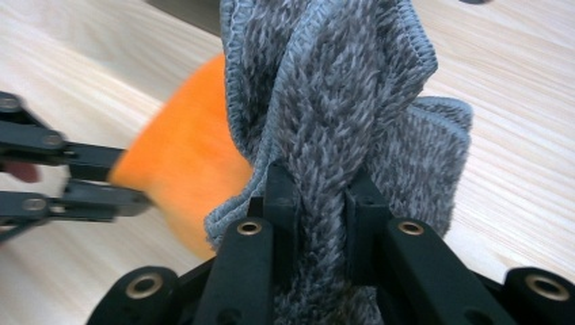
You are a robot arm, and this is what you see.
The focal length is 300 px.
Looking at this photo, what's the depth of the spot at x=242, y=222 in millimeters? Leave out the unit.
71
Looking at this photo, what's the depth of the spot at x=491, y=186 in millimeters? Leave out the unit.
217
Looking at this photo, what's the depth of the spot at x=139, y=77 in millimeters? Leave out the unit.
271
